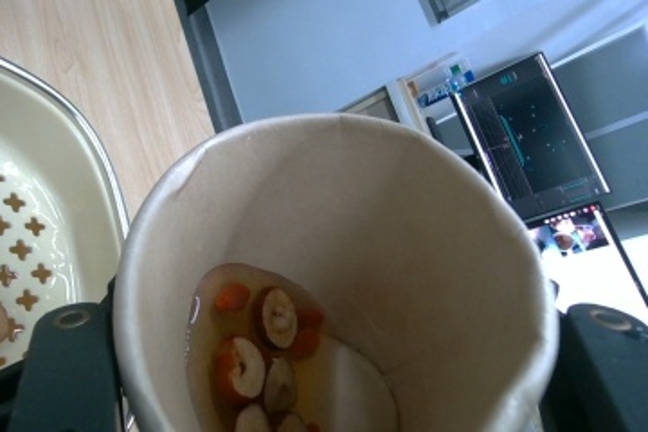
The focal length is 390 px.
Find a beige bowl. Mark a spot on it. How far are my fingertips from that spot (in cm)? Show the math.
Where the fingertips would meet: pixel (310, 238), depth: about 11.2 cm
Beige bowl: pixel (326, 198), depth: about 10.9 cm
Forward = object depth - fingertip depth = 10.9 - 11.2 = -0.3 cm
Right of the fingertips: about 0.4 cm
Down from the fingertips: about -1.1 cm
Distance = sqrt(forward^2 + right^2 + down^2) = sqrt((-0.3)^2 + 0.4^2 + (-1.1)^2) = 1.2 cm
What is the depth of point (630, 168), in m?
1.600
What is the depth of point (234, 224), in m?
0.102
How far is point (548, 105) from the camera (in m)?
1.529
